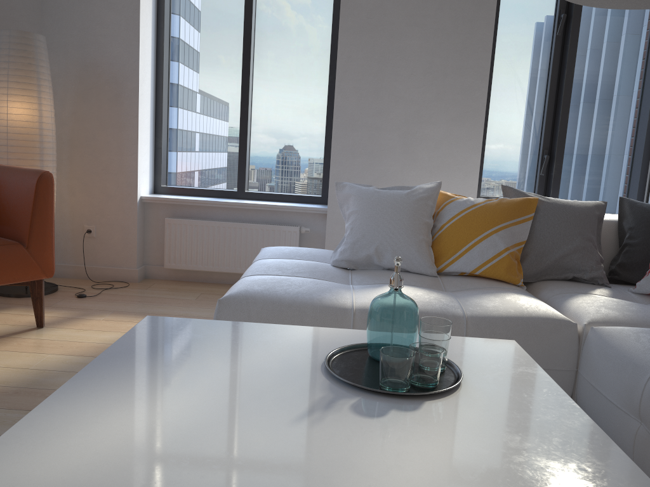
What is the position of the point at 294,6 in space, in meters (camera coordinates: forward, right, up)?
(4.09, -0.22, 1.72)

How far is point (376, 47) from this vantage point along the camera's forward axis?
367cm

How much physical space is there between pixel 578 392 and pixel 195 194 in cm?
299

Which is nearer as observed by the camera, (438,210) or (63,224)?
(438,210)

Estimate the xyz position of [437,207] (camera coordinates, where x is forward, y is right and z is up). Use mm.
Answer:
(2816, 560, 183)

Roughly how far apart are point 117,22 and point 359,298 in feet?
8.88

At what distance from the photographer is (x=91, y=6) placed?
3668mm

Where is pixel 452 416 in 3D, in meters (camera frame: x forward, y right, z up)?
(1.13, 0.25, -0.35)

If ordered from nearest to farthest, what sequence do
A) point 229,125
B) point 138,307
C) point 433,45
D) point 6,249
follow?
point 6,249, point 138,307, point 433,45, point 229,125

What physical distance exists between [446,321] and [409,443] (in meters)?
0.44

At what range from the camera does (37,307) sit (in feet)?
9.28

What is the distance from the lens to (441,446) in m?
1.00

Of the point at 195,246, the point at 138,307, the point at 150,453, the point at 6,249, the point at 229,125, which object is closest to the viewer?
the point at 150,453

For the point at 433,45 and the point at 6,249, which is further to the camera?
the point at 433,45

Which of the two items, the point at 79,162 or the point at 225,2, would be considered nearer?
the point at 79,162

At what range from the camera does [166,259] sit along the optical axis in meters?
3.95

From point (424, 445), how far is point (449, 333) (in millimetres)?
392

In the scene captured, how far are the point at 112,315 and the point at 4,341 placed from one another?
598 millimetres

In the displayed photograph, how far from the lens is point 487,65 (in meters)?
3.67

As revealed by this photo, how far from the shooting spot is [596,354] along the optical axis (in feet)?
6.29

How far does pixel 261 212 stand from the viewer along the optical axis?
13.1ft

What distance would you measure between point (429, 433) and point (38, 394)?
1.66m

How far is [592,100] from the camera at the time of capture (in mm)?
4136
